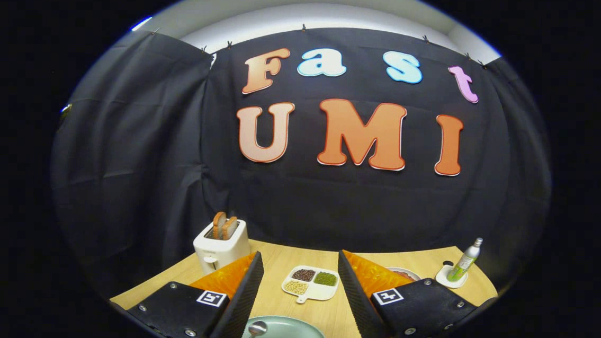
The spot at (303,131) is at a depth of 731 mm.
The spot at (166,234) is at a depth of 633 mm.
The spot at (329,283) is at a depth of 415 mm.
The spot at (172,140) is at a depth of 697 mm.
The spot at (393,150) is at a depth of 630 mm.
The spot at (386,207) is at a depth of 659 mm.
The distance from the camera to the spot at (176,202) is 713 mm.
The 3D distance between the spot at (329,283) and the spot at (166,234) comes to 821 mm.
